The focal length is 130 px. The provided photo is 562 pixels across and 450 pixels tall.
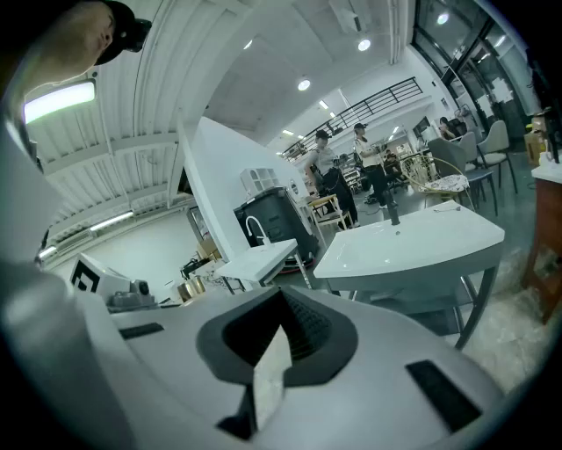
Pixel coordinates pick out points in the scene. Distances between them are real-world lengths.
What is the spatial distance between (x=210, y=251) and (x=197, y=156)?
151.5 cm

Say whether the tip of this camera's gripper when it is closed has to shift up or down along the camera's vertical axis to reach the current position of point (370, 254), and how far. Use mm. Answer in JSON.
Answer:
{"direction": "down", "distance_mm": 77}

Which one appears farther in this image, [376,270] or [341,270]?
[341,270]

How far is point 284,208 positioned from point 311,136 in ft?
19.950

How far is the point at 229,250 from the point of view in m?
1.417

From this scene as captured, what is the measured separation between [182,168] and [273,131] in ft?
19.580

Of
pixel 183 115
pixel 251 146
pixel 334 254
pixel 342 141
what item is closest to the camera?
pixel 334 254

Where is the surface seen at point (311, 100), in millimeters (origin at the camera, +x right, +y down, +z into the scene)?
(1399, -5688, 4847)

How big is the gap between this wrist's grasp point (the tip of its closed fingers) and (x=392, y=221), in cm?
70.7

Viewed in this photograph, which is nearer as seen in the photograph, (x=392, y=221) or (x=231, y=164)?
(x=392, y=221)

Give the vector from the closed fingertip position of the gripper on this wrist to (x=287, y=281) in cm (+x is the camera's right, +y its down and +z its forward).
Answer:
(7.8, 61.6, 132.1)

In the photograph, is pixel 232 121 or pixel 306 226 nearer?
pixel 306 226

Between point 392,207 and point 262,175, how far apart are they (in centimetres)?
288.1

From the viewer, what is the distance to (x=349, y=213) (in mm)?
1624

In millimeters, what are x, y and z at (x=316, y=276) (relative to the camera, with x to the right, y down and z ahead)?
(152, 233, 542)

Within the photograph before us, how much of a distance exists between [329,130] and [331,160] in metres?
4.887

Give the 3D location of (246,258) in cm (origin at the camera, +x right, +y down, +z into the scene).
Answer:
(-32.5, 33.8, 119.2)

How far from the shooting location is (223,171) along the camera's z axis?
101.50 inches

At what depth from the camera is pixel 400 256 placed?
14.47 inches

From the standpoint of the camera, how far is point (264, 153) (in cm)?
367.1

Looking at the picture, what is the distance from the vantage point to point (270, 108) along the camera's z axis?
16.794 ft

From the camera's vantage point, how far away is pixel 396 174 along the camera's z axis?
2.656m

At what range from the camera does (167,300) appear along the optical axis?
2.757 m

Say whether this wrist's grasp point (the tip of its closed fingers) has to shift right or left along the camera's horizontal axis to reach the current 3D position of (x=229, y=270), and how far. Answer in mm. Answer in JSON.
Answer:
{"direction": "left", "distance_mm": 441}

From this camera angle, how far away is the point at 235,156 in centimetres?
291.1

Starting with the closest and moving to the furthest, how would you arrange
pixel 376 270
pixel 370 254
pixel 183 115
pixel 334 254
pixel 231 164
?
pixel 376 270 < pixel 370 254 < pixel 334 254 < pixel 183 115 < pixel 231 164

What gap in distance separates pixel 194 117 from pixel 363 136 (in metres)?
2.608
